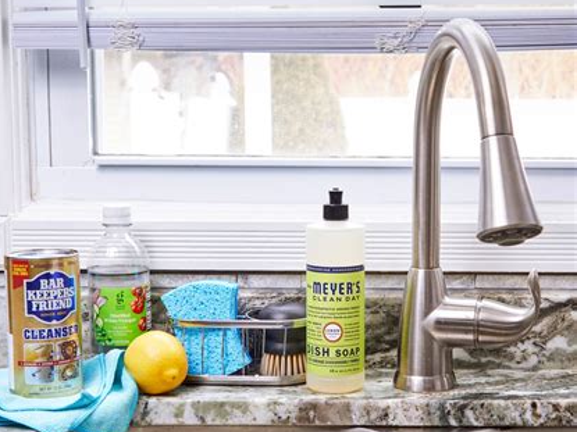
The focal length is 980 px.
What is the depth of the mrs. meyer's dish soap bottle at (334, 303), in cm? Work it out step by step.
Opposite edges: (335, 188), (334, 394)
Physical size across the view ≈ 24.2 cm
Apparent size = √((335 − 334)² + (394 − 188)²) = 206 px
Distance from the camera = focal length × physical size / apparent size = 980 × 24.2 / 206 = 115.1 cm
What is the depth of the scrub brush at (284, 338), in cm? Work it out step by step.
Opposite edges: (280, 302), (285, 376)
Physical size across the view ≈ 9.3 cm
Apparent size = √((285 − 280)² + (376 − 302)²) = 74 px
Distance from the camera = focal length × physical size / apparent size = 980 × 9.3 / 74 = 123.2 cm
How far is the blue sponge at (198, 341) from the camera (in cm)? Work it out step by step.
Opposite edges: (197, 281), (214, 376)
Physical size across the view ≈ 12.2 cm
Apparent size = √((214 − 197)² + (376 − 281)²) = 97 px
Distance from the camera = focal length × physical size / apparent size = 980 × 12.2 / 97 = 123.3 cm
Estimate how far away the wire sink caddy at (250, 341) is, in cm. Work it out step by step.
Opposite edges: (172, 330), (305, 330)
Physical size across the view ≈ 16.6 cm
Apparent size = 305 − 172 = 133 px
Distance from the camera = focal length × physical size / apparent size = 980 × 16.6 / 133 = 122.3 cm
